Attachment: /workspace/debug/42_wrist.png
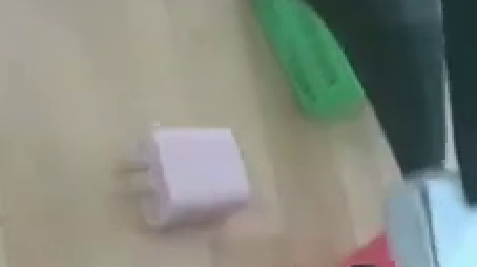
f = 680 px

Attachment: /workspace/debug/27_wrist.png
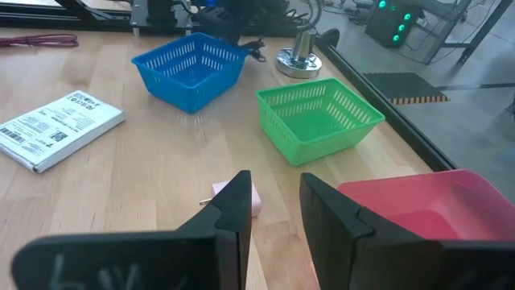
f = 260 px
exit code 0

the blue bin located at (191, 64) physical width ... 6.9 in
